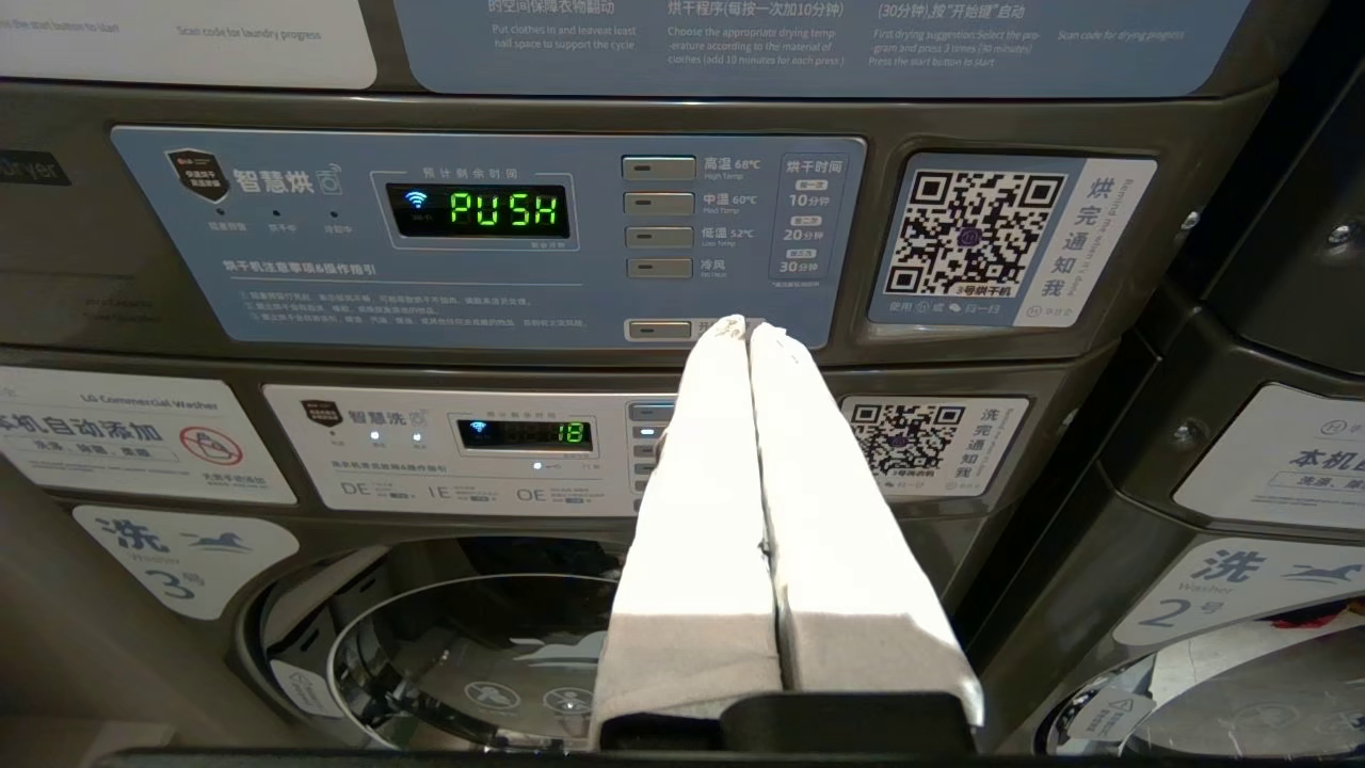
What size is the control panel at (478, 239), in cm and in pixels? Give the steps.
Actual size ≈ 28.1 cm
Opposite edges: (168, 235), (845, 245)
Size in the image = √((845 − 168)² + (245 − 235)²) = 677 px
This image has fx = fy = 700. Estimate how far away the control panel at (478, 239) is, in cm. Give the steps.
Distance from the camera = focal length × actual size ÷ size in the image = 700 × 28.1 ÷ 677 = 29.1 cm
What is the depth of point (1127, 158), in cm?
27.1
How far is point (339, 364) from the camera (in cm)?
34.1
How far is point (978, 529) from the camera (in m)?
0.459
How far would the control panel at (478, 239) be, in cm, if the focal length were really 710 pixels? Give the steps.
Distance from the camera = focal length × actual size ÷ size in the image = 710 × 28.1 ÷ 677 = 29.5 cm
